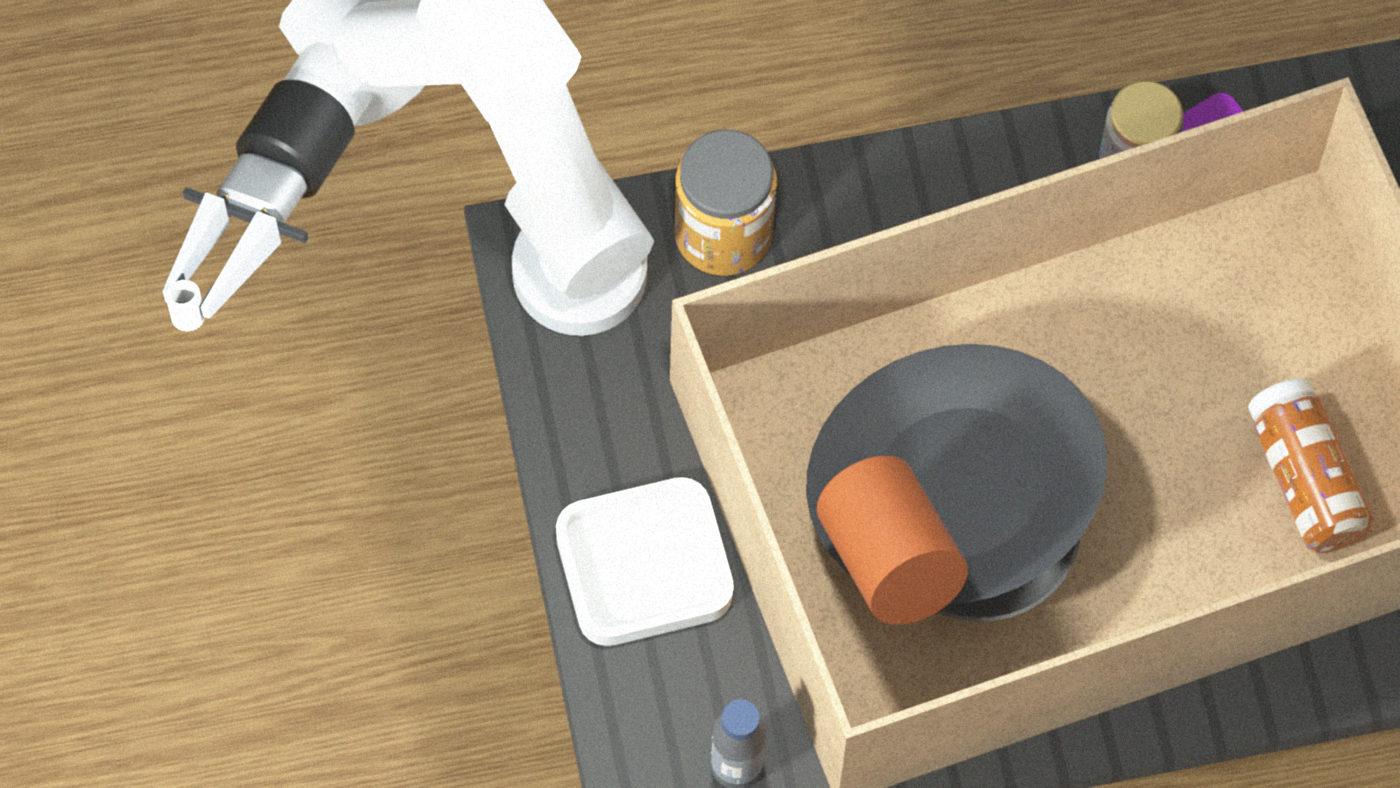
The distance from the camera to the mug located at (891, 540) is 13.2 feet.
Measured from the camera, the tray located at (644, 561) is 13.9 feet away.
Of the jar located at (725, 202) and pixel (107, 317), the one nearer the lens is the jar located at (725, 202).
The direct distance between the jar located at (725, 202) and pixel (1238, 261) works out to 1.5 feet.
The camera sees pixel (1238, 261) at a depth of 14.3 feet.
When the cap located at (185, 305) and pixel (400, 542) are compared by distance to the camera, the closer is the cap located at (185, 305).
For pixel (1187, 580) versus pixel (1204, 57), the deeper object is pixel (1204, 57).
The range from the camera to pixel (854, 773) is 13.5 feet.
